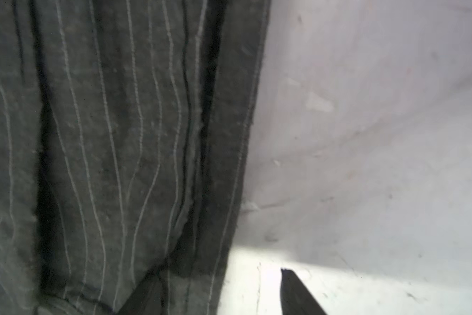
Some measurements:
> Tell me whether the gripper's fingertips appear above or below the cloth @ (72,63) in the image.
The gripper's fingertips appear below the cloth @ (72,63) in the image.
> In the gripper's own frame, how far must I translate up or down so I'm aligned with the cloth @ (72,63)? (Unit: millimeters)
It's 76 mm up in the gripper's frame.
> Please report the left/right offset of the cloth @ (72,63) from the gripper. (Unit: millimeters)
I'd say 45 mm to the left.
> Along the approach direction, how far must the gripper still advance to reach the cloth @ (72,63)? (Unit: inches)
The cloth @ (72,63): 0.6 in.
